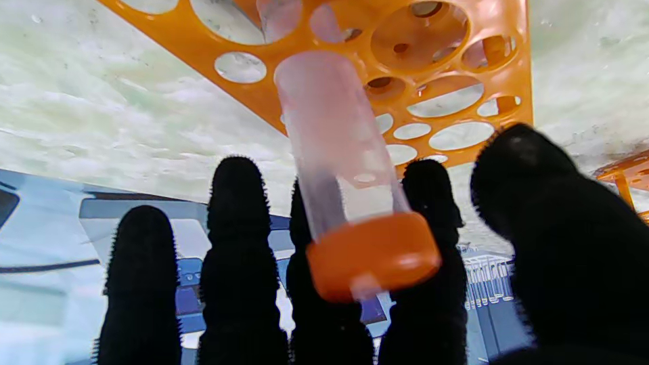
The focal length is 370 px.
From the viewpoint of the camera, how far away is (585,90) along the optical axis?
240mm

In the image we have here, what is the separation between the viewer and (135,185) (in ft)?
1.136

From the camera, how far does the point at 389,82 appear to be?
146 millimetres

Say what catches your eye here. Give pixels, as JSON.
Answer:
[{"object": "rack", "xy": [273, 108]}]

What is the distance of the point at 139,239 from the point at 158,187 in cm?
26.7

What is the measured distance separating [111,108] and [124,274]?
6.67 inches

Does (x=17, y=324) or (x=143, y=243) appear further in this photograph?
(x=17, y=324)

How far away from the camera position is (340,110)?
0.110 metres

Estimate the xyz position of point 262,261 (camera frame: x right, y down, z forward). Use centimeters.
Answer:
(-1.7, 2.2, 10.1)

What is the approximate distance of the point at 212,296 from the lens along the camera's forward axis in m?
0.095

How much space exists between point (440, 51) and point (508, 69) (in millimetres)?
28

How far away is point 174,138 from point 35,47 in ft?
0.327

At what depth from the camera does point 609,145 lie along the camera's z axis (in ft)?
1.040

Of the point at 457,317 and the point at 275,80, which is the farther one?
the point at 275,80

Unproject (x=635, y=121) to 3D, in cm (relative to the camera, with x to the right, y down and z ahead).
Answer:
(23.7, -4.6, 28.2)

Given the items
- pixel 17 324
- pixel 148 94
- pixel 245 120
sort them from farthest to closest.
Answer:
pixel 17 324 → pixel 245 120 → pixel 148 94

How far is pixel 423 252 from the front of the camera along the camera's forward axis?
0.288 feet

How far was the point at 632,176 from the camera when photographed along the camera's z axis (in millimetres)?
368
